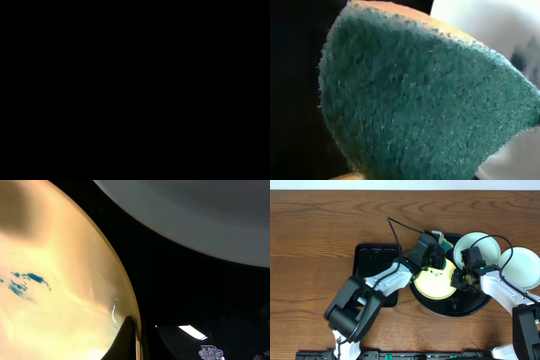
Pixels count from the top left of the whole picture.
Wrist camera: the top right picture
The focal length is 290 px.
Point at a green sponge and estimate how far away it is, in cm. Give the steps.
Location: (422, 115)
Edge pixels: (331, 28), (473, 176)
Apparent size = √((473 − 331)² + (176 − 28)²) = 205 px
Physical size ≈ 5.0 cm
Distance from the camera = focal length × physical size / apparent size = 290 × 5.0 / 205 = 7.1 cm
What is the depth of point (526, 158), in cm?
19.7
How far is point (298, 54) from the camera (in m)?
0.151
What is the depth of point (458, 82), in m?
0.068
